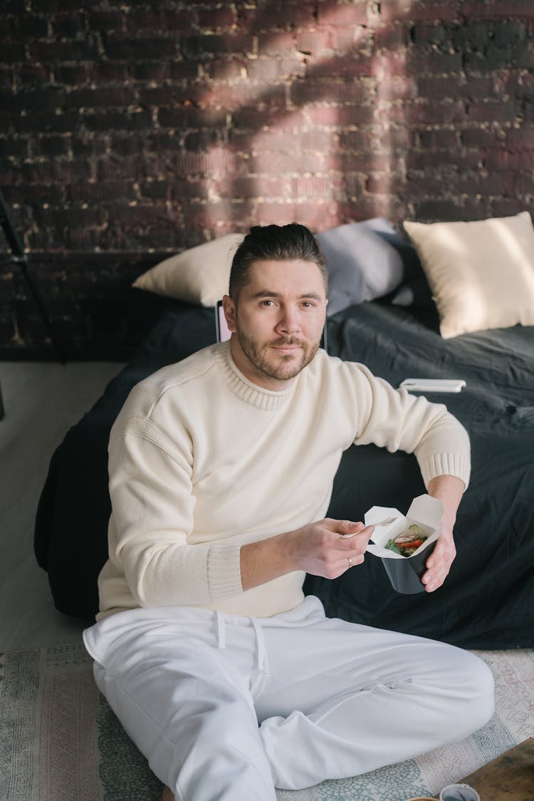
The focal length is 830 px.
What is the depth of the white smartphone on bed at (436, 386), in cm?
248.6
